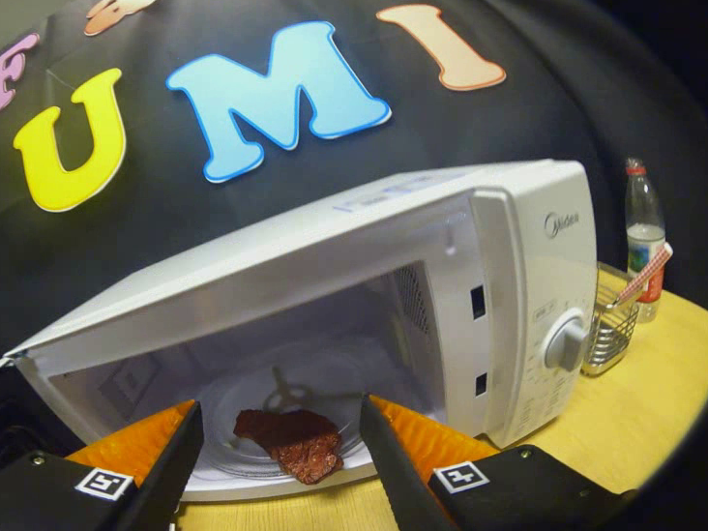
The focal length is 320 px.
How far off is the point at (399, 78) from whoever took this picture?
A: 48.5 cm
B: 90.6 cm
A

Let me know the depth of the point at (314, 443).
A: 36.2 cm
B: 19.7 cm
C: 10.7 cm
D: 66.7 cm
B

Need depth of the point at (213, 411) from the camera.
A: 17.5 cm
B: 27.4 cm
B

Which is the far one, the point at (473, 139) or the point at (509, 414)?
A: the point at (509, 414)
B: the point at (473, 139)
B

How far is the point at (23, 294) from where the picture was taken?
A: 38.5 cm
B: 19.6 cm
A

